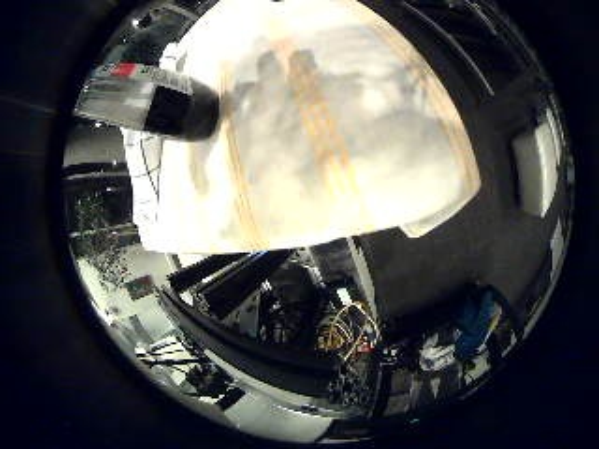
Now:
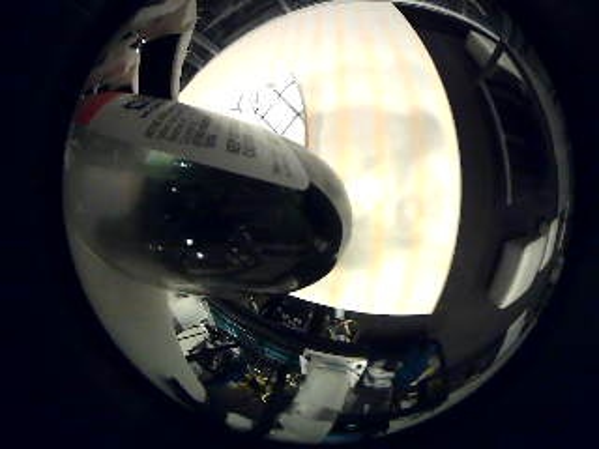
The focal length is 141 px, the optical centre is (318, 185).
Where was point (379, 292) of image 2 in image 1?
[218, 180]
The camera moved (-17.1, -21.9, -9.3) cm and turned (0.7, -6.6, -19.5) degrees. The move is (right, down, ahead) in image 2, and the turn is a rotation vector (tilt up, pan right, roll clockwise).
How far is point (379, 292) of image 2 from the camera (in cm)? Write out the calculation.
Same point in image 1: (218, 180)
Lens distortion: too large to triangulate
Estimated depth ≈ 20.0 cm
